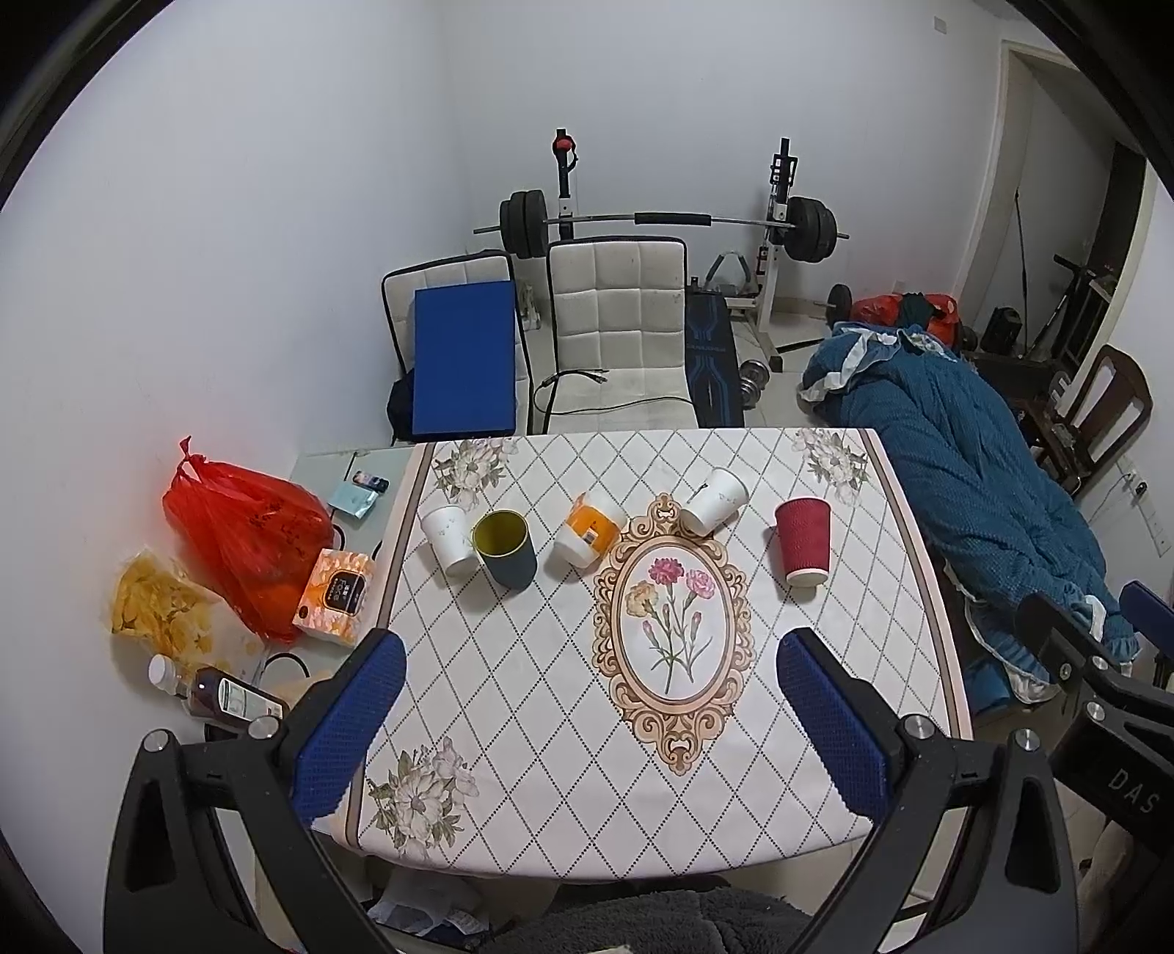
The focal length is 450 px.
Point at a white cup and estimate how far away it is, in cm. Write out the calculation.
Position in the image: (723, 492)
Edge pixels: (687, 530), (738, 478)
Size in the image = √((738 − 687)² + (530 − 478)²) = 73 px
Physical size ≈ 10.4 cm
Distance from the camera = focal length × physical size / size in the image = 450 × 10.4 / 73 = 64.1 cm
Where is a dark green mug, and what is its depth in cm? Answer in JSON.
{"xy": [503, 541], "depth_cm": 58.8}
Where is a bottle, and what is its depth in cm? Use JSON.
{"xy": [230, 693], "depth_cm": 37.8}
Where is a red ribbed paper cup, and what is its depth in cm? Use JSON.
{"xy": [805, 518], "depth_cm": 56.7}
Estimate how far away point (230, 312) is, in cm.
55.8
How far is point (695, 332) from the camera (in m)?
1.89
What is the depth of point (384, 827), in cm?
40.9
